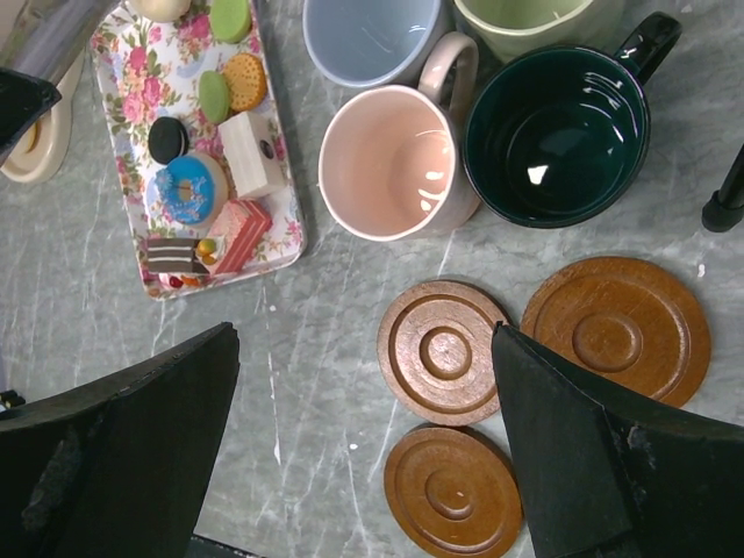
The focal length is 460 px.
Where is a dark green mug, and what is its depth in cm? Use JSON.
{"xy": [559, 127], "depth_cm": 29.0}
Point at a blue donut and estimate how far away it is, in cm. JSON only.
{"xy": [184, 171], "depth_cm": 40.7}
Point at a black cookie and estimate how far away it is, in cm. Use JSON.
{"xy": [169, 138], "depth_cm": 43.8}
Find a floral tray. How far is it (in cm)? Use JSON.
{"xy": [151, 64], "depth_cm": 45.9}
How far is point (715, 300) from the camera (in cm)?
27.0
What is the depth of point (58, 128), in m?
0.523
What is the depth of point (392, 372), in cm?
36.0
